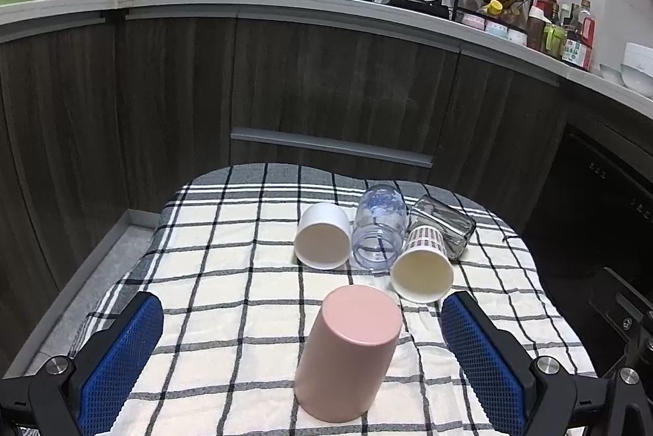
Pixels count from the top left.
In terms of distance from the viewer, the white cup at pixel (323, 235) is, compared with the pink cup at pixel (347, 353), farther.
direction to move the patterned paper cup at pixel (422, 265) to reach the white cup at pixel (323, 235), left or right: left
Camera depth of the patterned paper cup at pixel (422, 265) relative to the pink cup at pixel (347, 353): farther.
Sliding the white cup at pixel (323, 235) over to the pink cup at pixel (347, 353) would move it in the image in this vertical direction: down.
